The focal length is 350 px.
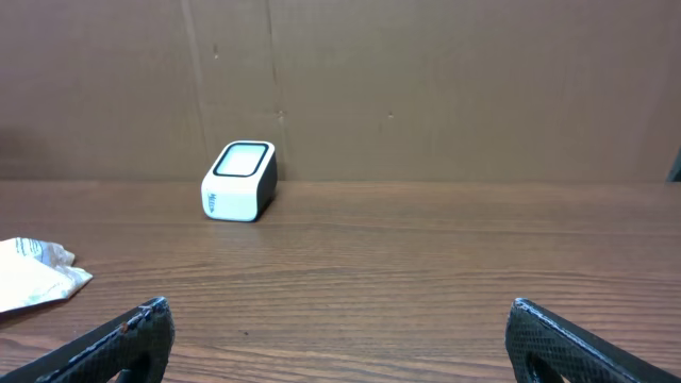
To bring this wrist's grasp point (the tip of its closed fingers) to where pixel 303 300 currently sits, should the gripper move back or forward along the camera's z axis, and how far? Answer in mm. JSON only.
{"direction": "forward", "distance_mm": 268}

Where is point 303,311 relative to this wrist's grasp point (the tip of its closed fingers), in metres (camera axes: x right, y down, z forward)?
(-0.034, 0.087, 0.253)

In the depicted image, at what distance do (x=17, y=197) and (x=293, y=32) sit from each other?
59.9 centimetres

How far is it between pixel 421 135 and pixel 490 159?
0.128 metres

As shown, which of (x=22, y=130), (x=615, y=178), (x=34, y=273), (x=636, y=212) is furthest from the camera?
(x=22, y=130)

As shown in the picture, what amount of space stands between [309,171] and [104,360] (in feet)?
1.931

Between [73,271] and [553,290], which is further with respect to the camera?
[73,271]

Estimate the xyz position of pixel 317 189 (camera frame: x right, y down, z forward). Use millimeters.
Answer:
(-35, 0, 618)

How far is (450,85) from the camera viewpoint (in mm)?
565

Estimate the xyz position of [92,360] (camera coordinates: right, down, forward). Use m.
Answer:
(-0.047, 0.033, 0.065)

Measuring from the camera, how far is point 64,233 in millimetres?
510

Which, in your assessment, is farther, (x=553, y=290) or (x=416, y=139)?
(x=416, y=139)

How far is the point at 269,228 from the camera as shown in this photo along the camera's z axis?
0.502 metres

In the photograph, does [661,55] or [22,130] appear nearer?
[661,55]

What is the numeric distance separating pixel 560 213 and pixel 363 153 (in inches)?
12.75

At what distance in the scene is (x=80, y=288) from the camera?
39.3 centimetres

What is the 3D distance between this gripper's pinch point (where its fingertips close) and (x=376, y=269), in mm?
318

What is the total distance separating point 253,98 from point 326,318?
416 millimetres

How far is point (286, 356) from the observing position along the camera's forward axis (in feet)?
0.984

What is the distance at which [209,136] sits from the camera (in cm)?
64.4

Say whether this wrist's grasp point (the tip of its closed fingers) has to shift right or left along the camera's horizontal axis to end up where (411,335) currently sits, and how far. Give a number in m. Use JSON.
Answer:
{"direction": "right", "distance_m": 0.068}

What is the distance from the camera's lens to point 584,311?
0.332 metres

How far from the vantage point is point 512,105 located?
56.7cm

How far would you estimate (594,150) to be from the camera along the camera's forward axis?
58.3cm

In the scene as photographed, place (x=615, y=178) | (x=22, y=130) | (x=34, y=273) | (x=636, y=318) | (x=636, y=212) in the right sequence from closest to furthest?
(x=636, y=318) → (x=34, y=273) → (x=636, y=212) → (x=615, y=178) → (x=22, y=130)

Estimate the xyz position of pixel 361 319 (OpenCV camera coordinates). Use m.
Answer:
(0.023, 0.126, 0.335)

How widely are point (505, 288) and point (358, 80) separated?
1.266 ft
